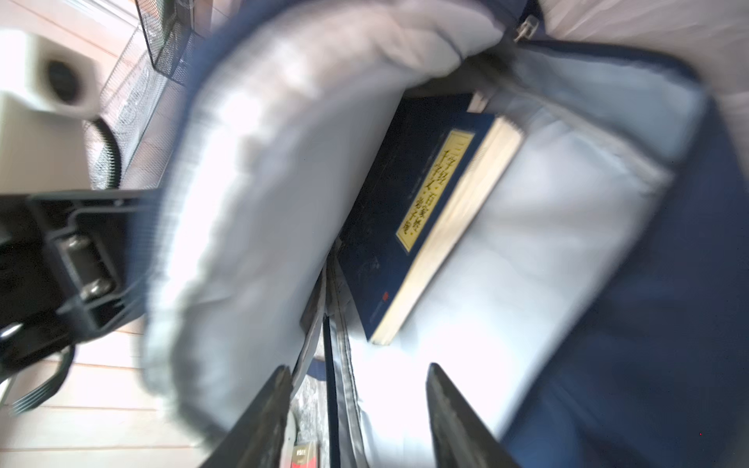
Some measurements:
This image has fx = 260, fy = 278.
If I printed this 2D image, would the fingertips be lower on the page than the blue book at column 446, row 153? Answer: yes
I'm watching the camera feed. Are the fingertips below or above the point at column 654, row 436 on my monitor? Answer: above
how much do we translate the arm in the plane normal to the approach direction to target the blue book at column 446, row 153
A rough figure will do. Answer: right: 0.06 m, up: 0.05 m
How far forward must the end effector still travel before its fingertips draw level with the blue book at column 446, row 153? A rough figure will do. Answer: 0.12 m
